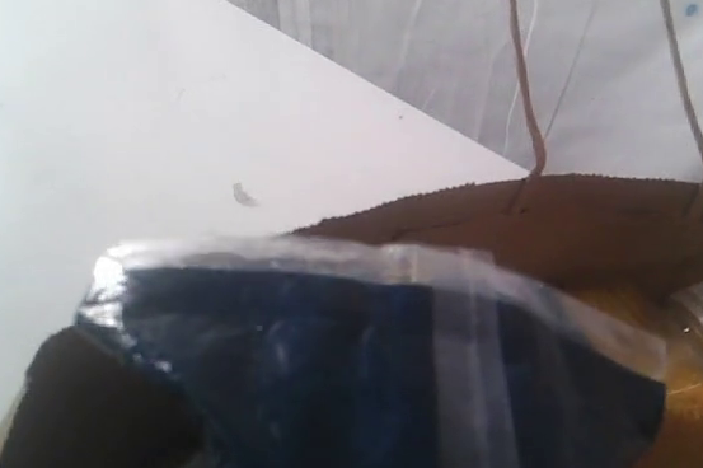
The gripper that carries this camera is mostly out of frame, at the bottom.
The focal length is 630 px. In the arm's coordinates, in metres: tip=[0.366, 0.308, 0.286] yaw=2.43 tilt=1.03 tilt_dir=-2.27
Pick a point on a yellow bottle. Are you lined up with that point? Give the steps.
Yellow bottle: pixel (689, 431)
Going straight down, the gripper lands: below the picture
Error right in the picture ≈ 0.095 m
Error up in the picture ≈ 0.032 m
Picture right, in the arm's axes = (cos(yaw), sin(yaw)) = (cos(2.43), sin(2.43)) = (-0.757, 0.653)
Picture up, in the arm's axes = (-sin(yaw), cos(yaw)) = (-0.653, -0.757)
Move = error right × picture right + error up × picture up = 0.095 × (-0.757, 0.653) + 0.032 × (-0.653, -0.757) = (-0.093, 0.038) m
Target = tip + move = (0.366, 0.308) + (-0.093, 0.038) = (0.273, 0.346) m
Length of the move = √((-0.093)² + 0.038²) = 0.100 m
Lined up (within 0.02 m)? 0.100 ≥ 0.02, so no
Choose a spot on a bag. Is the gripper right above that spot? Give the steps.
Bag: pixel (575, 211)
Going straight down, the gripper lands: below the picture
Error right in the picture ≈ 0.074 m
Error up in the picture ≈ 0.110 m
Picture right, in the arm's axes = (cos(yaw), sin(yaw)) = (cos(2.43), sin(2.43)) = (-0.757, 0.653)
Picture up, in the arm's axes = (-sin(yaw), cos(yaw)) = (-0.653, -0.757)
Move = error right × picture right + error up × picture up = 0.074 × (-0.757, 0.653) + 0.110 × (-0.653, -0.757) = (-0.128, -0.035) m
Target = tip + move = (0.366, 0.308) + (-0.128, -0.035) = (0.238, 0.273) m
Length of the move = √((-0.128)² + (-0.035)²) = 0.133 m
Lined up (within 0.02 m)? 0.133 ≥ 0.02, so no
